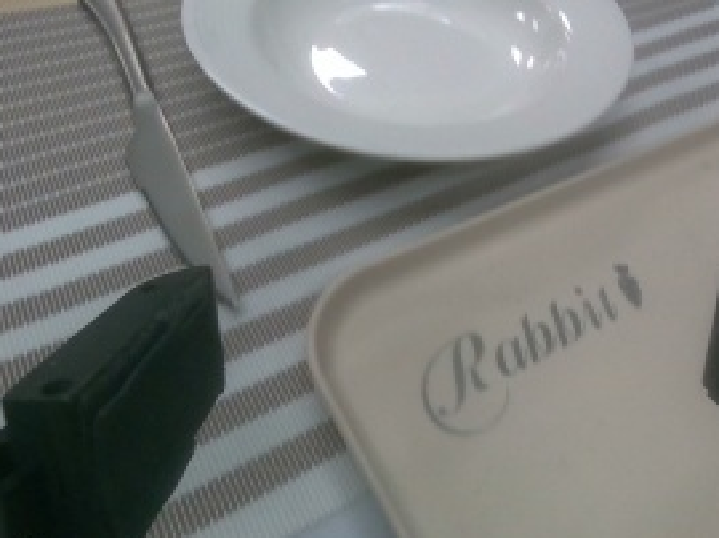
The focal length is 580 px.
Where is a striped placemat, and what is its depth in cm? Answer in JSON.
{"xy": [43, 238], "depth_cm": 21.4}
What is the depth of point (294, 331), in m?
0.20
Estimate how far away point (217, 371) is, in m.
0.09
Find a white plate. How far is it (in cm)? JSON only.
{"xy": [416, 49], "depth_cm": 30.3}
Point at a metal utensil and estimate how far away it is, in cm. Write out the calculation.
Pixel: (155, 161)
Endpoints: (125, 158), (174, 138)
Span in the image = √((174 − 125)² + (158 − 138)²) = 53 px
Physical span ≈ 2.1 cm
Depth = focal length × physical span / span in the image = 580 × 2.1 / 53 = 23.0 cm
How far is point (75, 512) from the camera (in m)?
0.06
